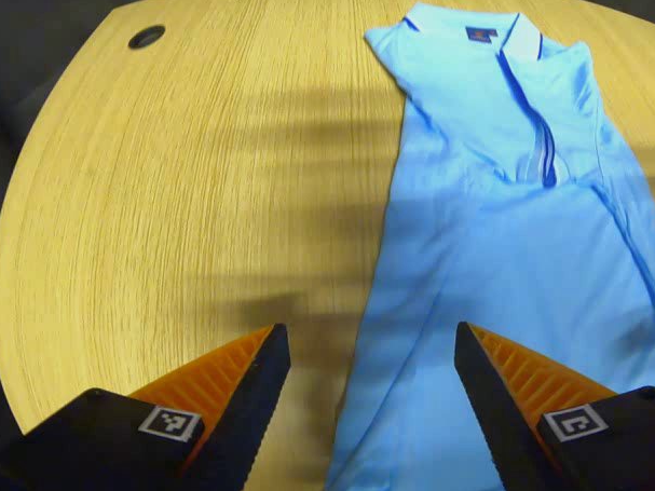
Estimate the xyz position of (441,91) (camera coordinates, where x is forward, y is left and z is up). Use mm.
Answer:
(277, -104, 161)

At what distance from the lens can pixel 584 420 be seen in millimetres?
62

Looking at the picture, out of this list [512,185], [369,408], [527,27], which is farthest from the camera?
[527,27]

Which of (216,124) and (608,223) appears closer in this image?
(608,223)

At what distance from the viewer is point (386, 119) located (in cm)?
28.0

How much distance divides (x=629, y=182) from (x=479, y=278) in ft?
0.638

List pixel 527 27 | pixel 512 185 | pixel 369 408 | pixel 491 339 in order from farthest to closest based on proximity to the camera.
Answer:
pixel 527 27 → pixel 512 185 → pixel 369 408 → pixel 491 339

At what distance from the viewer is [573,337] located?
0.203 metres

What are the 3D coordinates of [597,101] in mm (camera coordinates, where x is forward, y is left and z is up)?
(252, -284, 164)

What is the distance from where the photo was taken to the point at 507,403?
0.285ft

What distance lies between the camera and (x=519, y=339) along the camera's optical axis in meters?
0.211

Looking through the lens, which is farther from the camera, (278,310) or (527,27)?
(527,27)

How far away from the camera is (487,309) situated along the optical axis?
0.720ft

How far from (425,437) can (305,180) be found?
23.6 centimetres

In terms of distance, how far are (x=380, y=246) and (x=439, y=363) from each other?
0.338 feet

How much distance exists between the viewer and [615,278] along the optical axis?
209mm

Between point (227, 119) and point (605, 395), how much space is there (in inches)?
13.48

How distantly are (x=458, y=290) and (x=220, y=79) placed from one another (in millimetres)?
321

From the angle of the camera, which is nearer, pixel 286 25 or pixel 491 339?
pixel 491 339

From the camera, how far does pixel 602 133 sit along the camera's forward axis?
0.816ft

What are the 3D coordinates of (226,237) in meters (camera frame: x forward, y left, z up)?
(0.256, 0.077, 0.005)

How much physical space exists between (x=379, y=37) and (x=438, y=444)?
0.437 meters

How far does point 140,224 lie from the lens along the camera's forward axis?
0.265 metres
